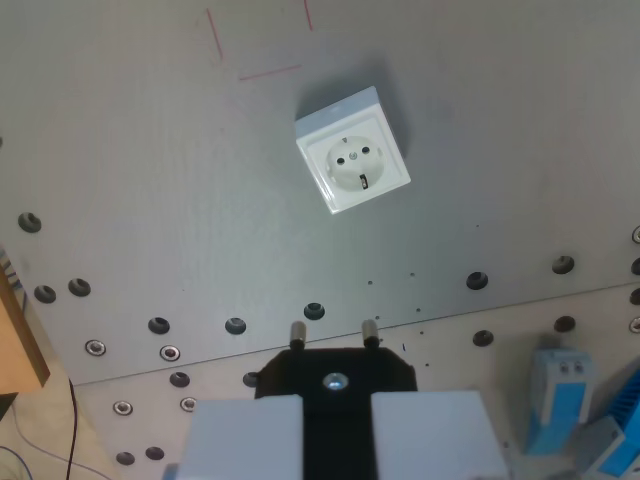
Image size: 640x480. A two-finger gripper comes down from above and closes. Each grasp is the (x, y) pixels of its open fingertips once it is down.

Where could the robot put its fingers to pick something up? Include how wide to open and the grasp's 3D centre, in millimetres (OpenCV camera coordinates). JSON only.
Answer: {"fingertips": [[300, 170], [407, 123]], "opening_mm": 83, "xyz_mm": [23, -76, 432]}

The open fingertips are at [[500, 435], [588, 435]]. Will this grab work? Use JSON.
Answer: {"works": false, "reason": "off_balance"}

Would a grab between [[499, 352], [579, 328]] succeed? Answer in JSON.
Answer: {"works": false, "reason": "slips"}

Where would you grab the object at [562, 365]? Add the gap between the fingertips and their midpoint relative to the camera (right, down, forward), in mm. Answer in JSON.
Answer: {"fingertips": [[506, 386], [604, 387]], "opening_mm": 86, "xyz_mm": [208, 116, 540]}

